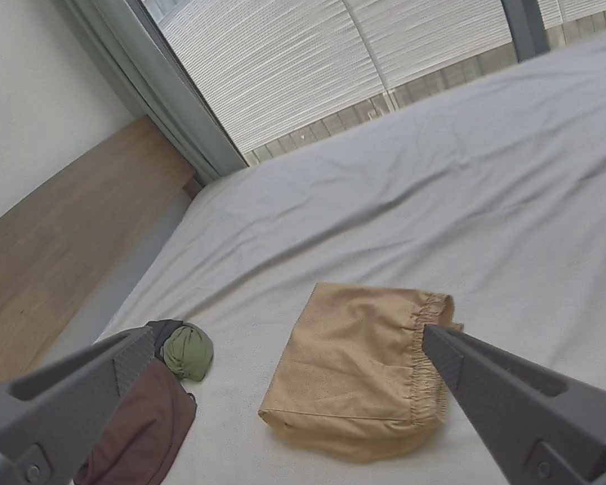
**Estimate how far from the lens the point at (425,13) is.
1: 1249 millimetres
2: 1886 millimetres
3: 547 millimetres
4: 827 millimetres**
4

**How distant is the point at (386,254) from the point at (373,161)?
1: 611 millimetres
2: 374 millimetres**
2

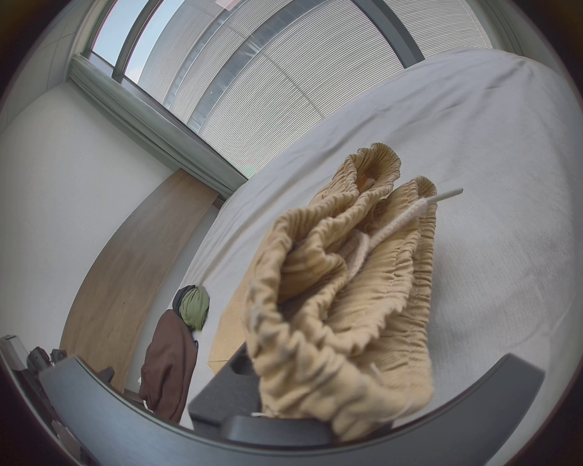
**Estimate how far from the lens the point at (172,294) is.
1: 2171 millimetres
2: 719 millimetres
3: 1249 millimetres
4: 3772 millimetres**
2

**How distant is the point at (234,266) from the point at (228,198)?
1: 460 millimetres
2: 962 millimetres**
2

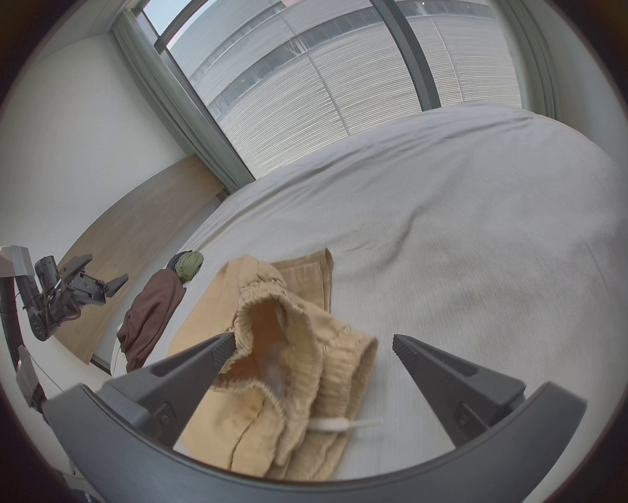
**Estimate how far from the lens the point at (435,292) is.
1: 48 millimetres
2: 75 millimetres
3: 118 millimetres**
3

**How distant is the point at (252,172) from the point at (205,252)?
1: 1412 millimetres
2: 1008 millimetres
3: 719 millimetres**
2

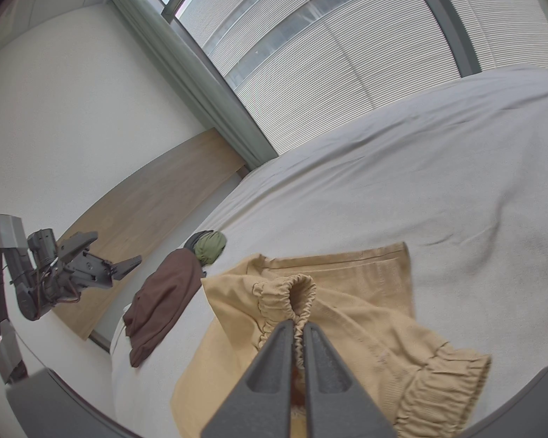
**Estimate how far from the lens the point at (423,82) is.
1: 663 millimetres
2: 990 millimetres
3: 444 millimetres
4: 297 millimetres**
1

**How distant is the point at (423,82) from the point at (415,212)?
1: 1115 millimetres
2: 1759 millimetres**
1

